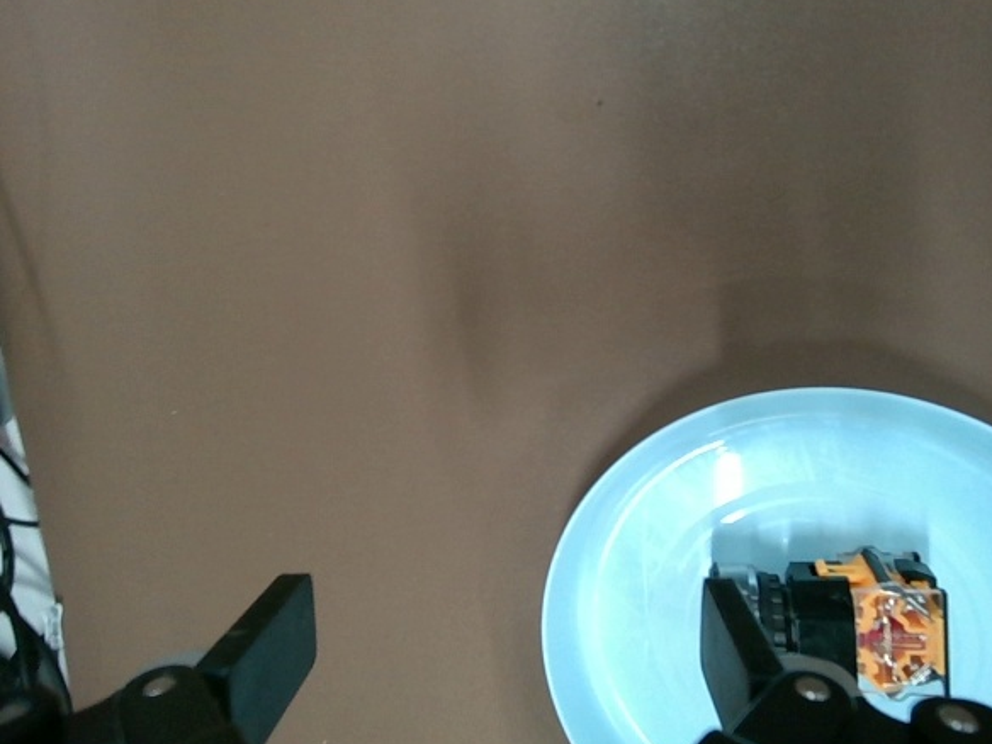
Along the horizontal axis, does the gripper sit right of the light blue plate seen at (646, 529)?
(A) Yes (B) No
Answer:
B
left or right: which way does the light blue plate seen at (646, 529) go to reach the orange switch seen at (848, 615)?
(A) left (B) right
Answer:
B
